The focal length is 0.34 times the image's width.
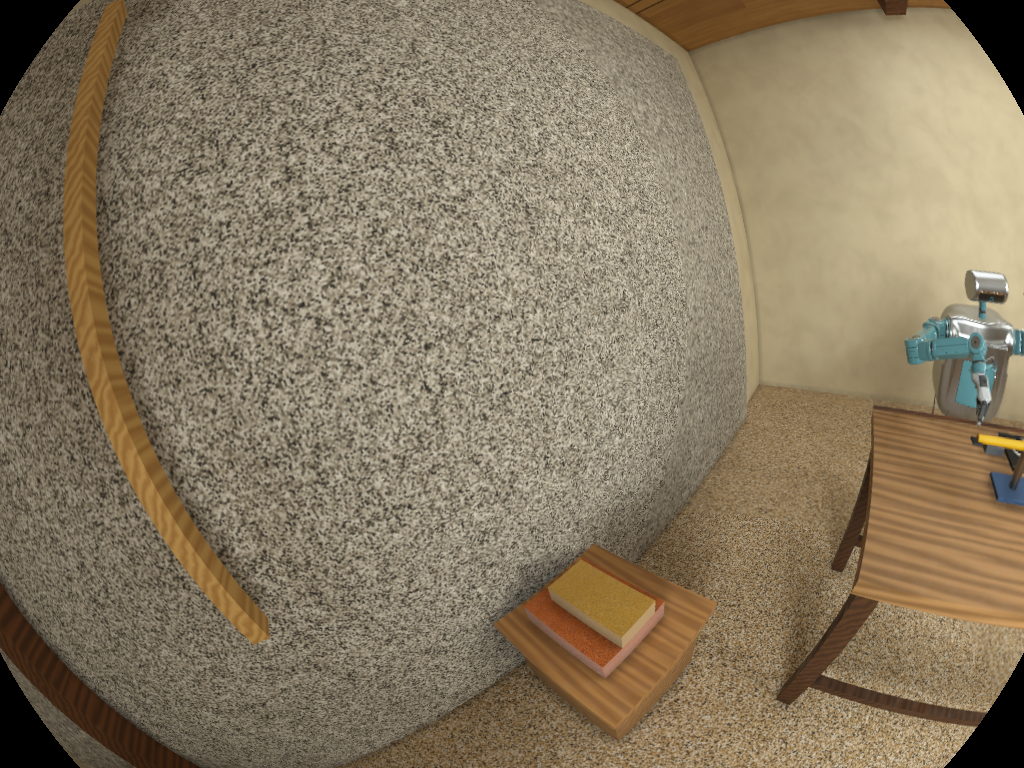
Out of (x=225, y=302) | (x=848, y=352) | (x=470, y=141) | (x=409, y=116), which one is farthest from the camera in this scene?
(x=848, y=352)

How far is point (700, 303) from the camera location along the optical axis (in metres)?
1.729

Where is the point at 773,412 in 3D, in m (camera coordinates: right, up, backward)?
(2.249, -0.245, -2.407)

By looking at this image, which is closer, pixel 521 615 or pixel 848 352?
pixel 521 615

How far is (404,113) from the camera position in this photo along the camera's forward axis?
2.330ft

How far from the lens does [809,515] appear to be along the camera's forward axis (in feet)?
4.471

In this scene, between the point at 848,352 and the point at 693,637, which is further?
the point at 848,352

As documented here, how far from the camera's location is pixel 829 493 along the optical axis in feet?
4.631

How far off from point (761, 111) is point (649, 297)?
8.246ft

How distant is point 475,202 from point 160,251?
0.818 meters

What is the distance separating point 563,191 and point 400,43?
74.6cm

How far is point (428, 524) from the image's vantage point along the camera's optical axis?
89.7 centimetres

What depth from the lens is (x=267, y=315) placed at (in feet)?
2.011

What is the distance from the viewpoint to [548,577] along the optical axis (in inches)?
47.94

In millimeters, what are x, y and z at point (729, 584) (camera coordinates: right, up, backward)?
(1039, -958, -1245)

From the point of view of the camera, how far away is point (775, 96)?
1.590 meters

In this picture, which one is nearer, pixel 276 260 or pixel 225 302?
pixel 225 302

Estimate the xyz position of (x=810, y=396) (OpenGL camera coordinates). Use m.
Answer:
(2.751, -0.115, -2.385)

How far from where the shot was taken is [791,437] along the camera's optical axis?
6.652 ft

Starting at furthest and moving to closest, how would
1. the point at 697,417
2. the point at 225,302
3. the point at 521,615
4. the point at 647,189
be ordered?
the point at 697,417 → the point at 647,189 → the point at 521,615 → the point at 225,302

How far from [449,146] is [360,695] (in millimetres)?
1765

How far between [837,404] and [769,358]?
844mm

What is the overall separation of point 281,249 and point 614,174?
1.241m
